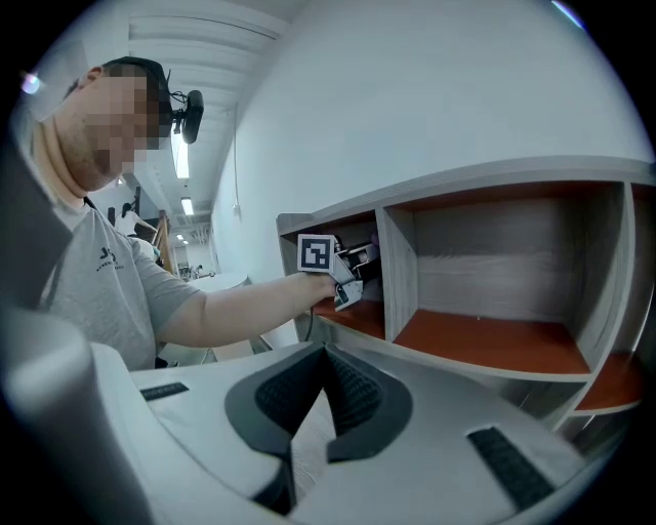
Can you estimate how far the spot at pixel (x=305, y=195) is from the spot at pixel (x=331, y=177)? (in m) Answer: Approx. 0.137 meters
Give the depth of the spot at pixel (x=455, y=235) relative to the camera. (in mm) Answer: Approx. 232 millimeters
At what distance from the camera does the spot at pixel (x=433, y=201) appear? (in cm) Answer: Approx. 17.5 centimeters
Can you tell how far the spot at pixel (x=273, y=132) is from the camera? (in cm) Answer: Approx. 64.0 centimeters
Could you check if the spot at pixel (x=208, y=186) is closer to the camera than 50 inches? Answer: No
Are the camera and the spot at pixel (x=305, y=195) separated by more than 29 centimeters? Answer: Yes
